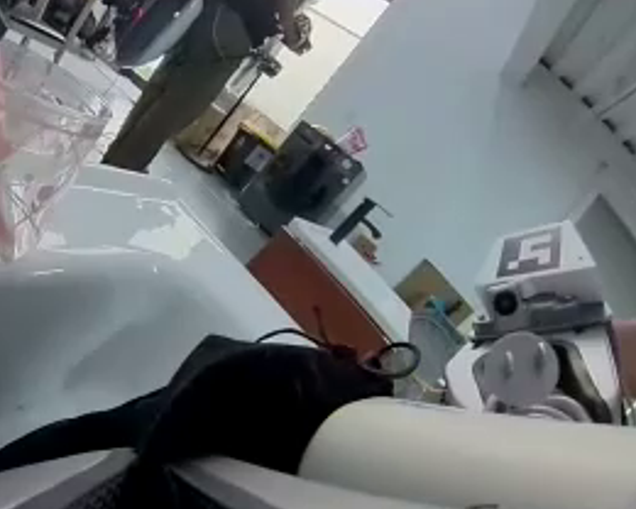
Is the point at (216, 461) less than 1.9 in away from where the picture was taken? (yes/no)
No
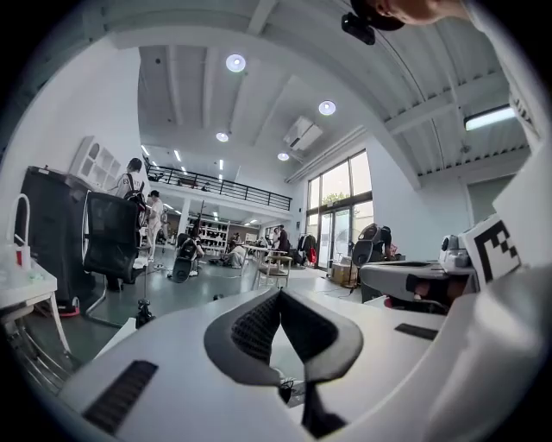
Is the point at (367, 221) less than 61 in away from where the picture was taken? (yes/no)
No
